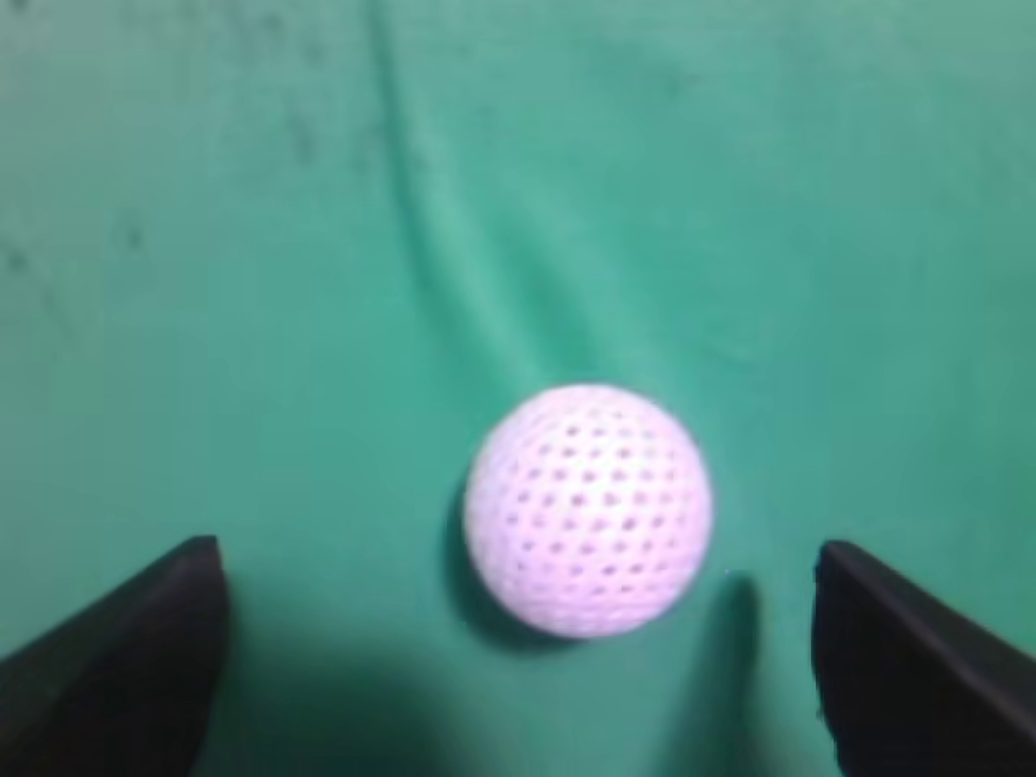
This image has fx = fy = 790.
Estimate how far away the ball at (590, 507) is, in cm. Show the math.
Real size ≈ 3.9 cm
Opposite edges: (590, 384), (590, 636)
Size in pixels = 636 - 384 = 252 px
Depth = focal length · real size / size in pixels = 790 · 3.9 / 252 = 12.2 cm
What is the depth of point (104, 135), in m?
0.141
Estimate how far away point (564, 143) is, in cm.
14.0
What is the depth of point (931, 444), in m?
0.151
